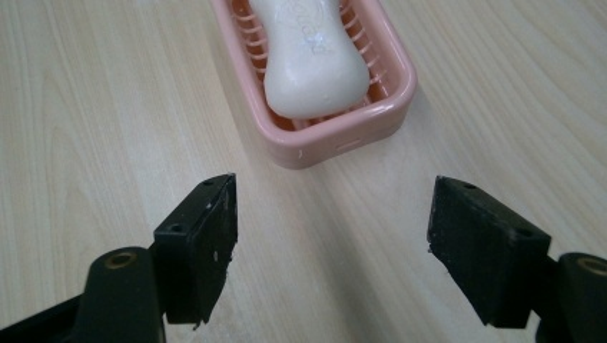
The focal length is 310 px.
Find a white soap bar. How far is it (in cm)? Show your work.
Pixel: (317, 73)
Opposite edges: (268, 61), (354, 46)
Apparent span = √((354 - 268)² + (61 - 46)²) = 87 px
Real span ≈ 4.1 cm
Depth = focal length · real span / apparent span = 310 · 4.1 / 87 = 14.6 cm
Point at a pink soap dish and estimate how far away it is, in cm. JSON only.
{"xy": [304, 142], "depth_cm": 15.0}
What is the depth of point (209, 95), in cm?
19.2
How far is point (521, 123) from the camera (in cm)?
17.8
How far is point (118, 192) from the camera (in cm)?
17.9
